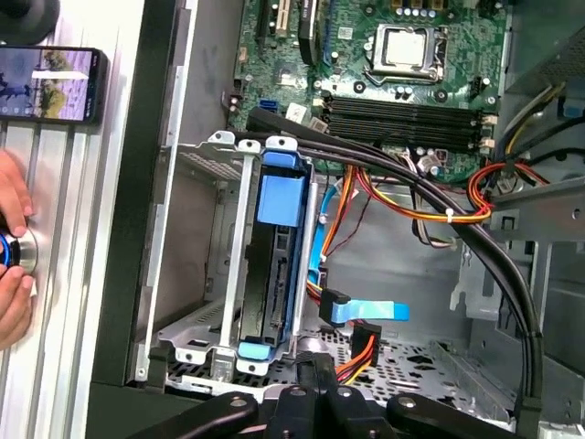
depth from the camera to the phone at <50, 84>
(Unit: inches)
14.7 inches

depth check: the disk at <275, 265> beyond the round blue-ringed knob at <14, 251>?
no

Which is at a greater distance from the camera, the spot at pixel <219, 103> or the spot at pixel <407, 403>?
the spot at pixel <219, 103>

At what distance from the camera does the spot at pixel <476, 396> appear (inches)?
8.7 inches

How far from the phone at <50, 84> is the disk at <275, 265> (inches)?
13.5 inches

